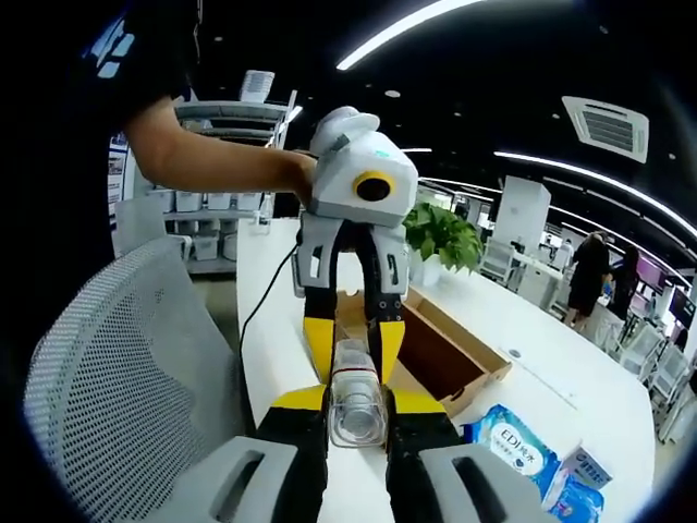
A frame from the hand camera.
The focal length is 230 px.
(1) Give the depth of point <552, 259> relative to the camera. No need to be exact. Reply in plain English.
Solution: I'd estimate 386 centimeters.
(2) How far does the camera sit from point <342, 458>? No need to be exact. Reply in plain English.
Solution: Estimated at 22 centimeters.
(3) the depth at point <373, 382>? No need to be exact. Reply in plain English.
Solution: That's 12 centimeters.
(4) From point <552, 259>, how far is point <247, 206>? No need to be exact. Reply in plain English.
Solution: Around 583 centimeters, point to point.
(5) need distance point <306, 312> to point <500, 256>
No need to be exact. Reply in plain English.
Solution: Roughly 351 centimeters in a straight line.
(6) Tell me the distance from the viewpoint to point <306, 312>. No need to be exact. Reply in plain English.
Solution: The depth is 15 centimeters.
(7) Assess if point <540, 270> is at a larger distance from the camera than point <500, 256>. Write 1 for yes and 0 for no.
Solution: 0
